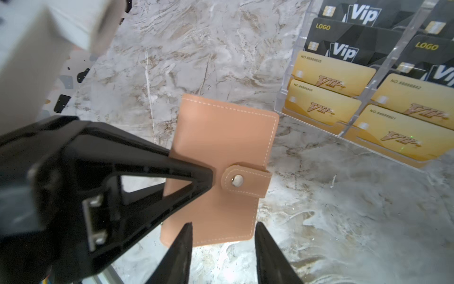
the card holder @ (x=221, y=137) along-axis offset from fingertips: 3.6 centimeters
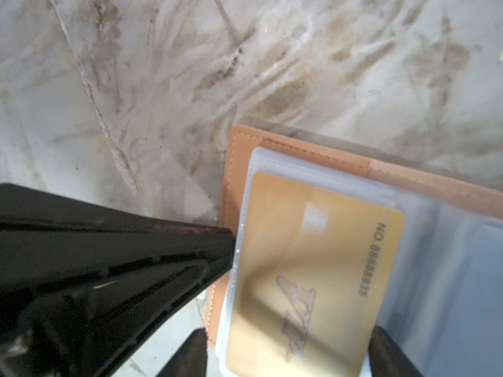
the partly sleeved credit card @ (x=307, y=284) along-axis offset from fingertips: 0.8 centimeters
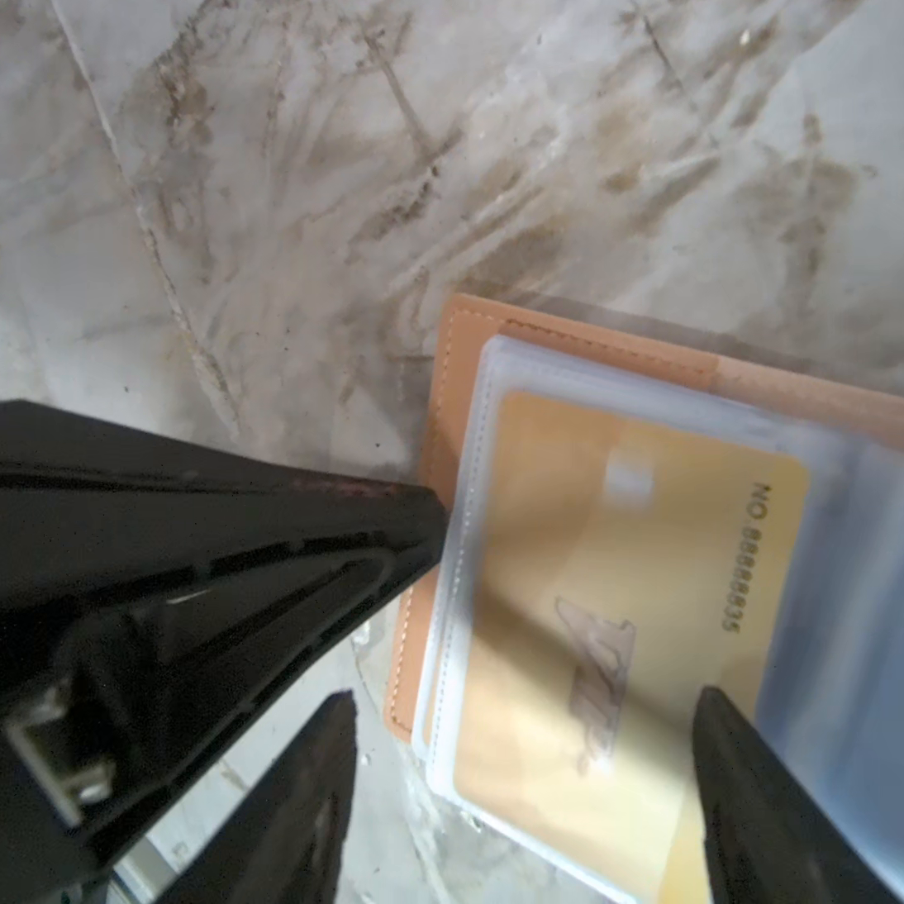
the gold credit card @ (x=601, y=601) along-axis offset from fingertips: 1.6 centimeters
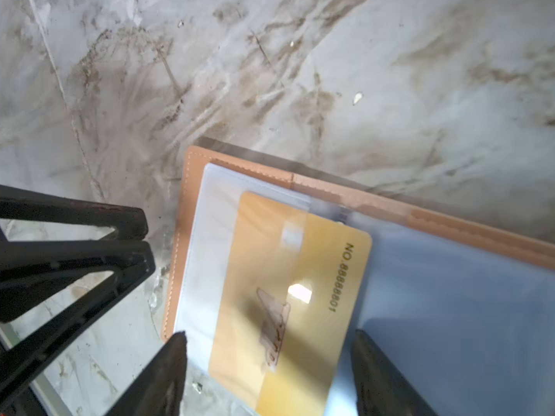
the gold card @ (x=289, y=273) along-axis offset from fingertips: 1.6 centimeters
